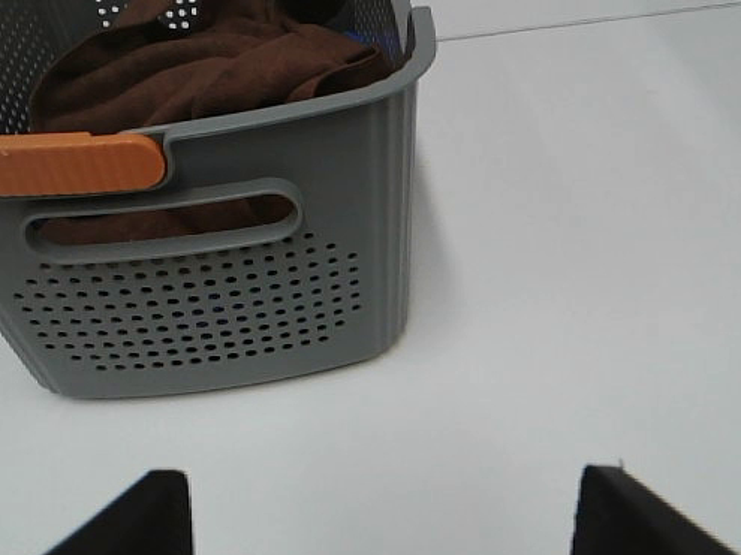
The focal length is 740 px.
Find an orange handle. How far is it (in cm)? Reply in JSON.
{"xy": [39, 162], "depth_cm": 29.1}
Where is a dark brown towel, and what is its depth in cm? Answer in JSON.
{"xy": [204, 75], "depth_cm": 41.8}
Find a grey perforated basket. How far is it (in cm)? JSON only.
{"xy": [204, 299], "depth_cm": 37.5}
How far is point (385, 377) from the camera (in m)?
0.45
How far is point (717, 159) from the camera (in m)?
0.57
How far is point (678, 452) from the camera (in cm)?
40.8
